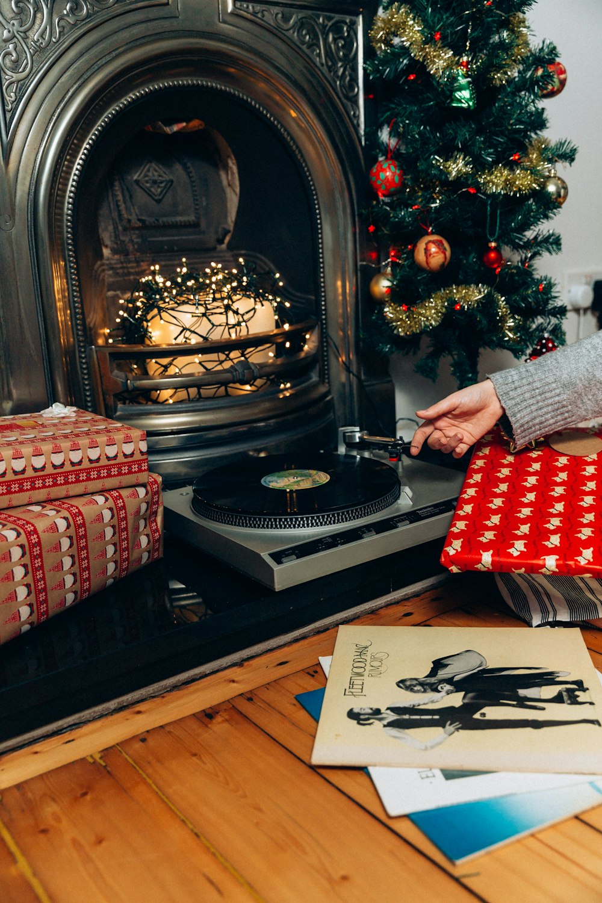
Quick check: the gold tinsel garland at (441, 304) wider than 0.13 metres?
no

Longest side of the turntable — how long? Answer in a sentence.
The true length of the turntable, not its pixel size, is 0.44 metres.

Which is further into the scene, the turntable or the string of fairy lights at (205, 322)? Answer in a sentence.
Comparing the string of fairy lights at (205, 322) and the turntable, the more distant object is the string of fairy lights.

Do you think the vinyl record or the turntable base is bigger in real life? Answer in a sentence.
Looking at the vinyl record and the turntable base, the one that is larger in reality is the turntable base.

